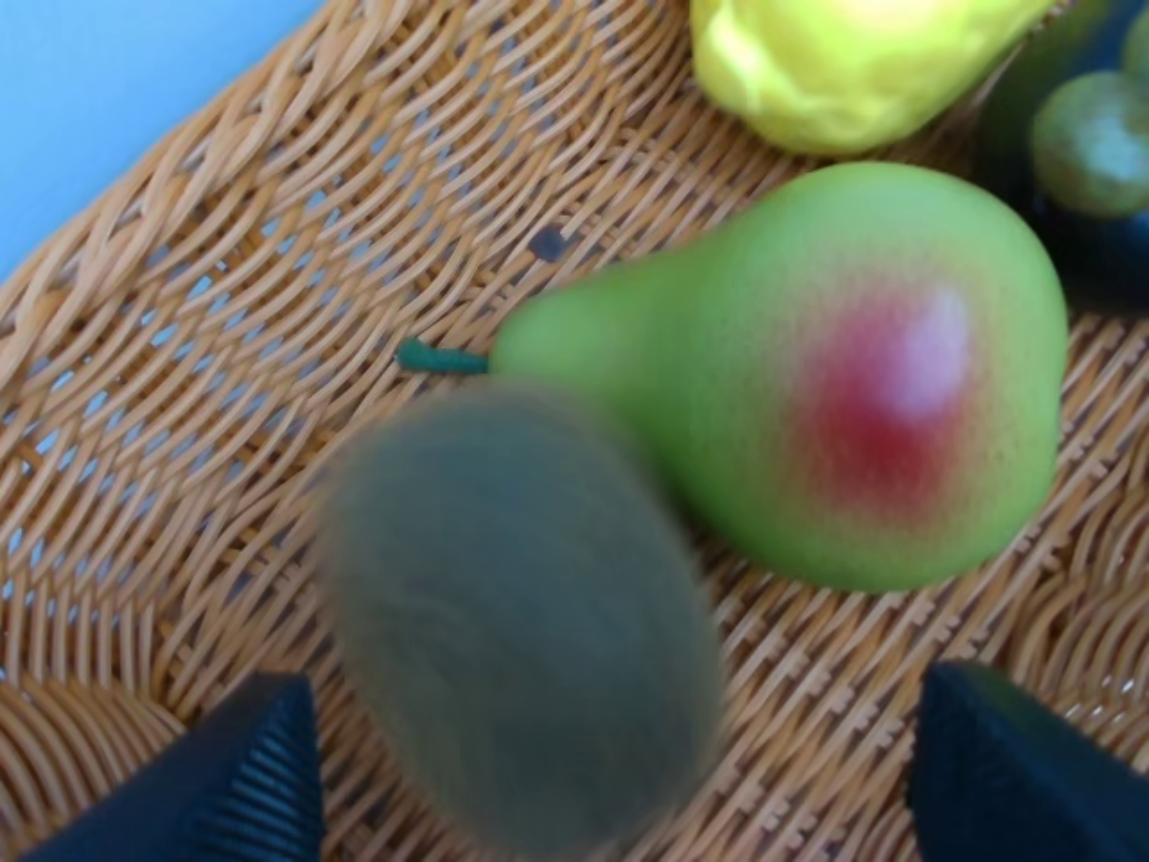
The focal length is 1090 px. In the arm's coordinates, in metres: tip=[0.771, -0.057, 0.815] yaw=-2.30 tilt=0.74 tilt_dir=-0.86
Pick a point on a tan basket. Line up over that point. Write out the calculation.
Tan basket: pixel (216, 360)
Going straight down, the gripper lands at: (578, 725)
Error right in the picture ≈ -0.062 m
Error up in the picture ≈ 0.067 m
Picture right, in the arm's axes = (cos(yaw), sin(yaw)) = (cos(-2.30), sin(-2.30)) = (-0.666, -0.746)
Picture up, in the arm's axes = (-sin(yaw), cos(yaw)) = (0.746, -0.666)
Move = error right × picture right + error up × picture up = -0.062 × (-0.666, -0.746) + 0.067 × (0.746, -0.666) = (0.091, 0.002) m
Target = tip + move = (0.771, -0.057) + (0.091, 0.002) = (0.862, -0.055) m
Distance to move = √(0.091² + 0.002²) = 0.091 m
Lined up before moving (within 0.02 m)? 0.091 ≥ 0.02, so no
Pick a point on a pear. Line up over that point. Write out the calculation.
Pear: pixel (844, 378)
Going straight down, the gripper lands at: (578, 725)
Error right in the picture ≈ 0.037 m
Error up in the picture ≈ 0.048 m
Picture right, in the arm's axes = (cos(yaw), sin(yaw)) = (cos(-2.30), sin(-2.30)) = (-0.666, -0.746)
Picture up, in the arm's axes = (-sin(yaw), cos(yaw)) = (0.746, -0.666)
Move = error right × picture right + error up × picture up = 0.037 × (-0.666, -0.746) + 0.048 × (0.746, -0.666) = (0.011, -0.060) m
Target = tip + move = (0.771, -0.057) + (0.011, -0.060) = (0.782, -0.117) m
Distance to move = √(0.011² + (-0.060)²) = 0.061 m
Lined up before moving (within 0.02 m)? 0.061 ≥ 0.02, so no
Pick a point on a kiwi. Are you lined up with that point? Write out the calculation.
Kiwi: pixel (521, 638)
Going straight down, the gripper lands at: (578, 725)
Error right in the picture ≈ -0.008 m
Error up in the picture ≈ 0.012 m
Picture right, in the arm's axes = (cos(yaw), sin(yaw)) = (cos(-2.30), sin(-2.30)) = (-0.666, -0.746)
Picture up, in the arm's axes = (-sin(yaw), cos(yaw)) = (0.746, -0.666)
Move = error right × picture right + error up × picture up = -0.008 × (-0.666, -0.746) + 0.012 × (0.746, -0.666) = (0.014, -0.002) m
Target = tip + move = (0.771, -0.057) + (0.014, -0.002) = (0.785, -0.059) m
Distance to move = √(0.014² + (-0.002)²) = 0.014 m
Lined up (within 0.02 m)? 0.014 < 0.02, so yes
